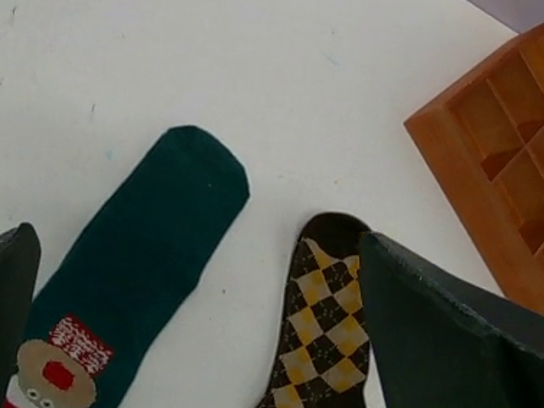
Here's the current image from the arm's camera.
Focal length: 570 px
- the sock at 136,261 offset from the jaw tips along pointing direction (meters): 0.12
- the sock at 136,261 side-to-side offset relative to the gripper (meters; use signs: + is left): +0.05
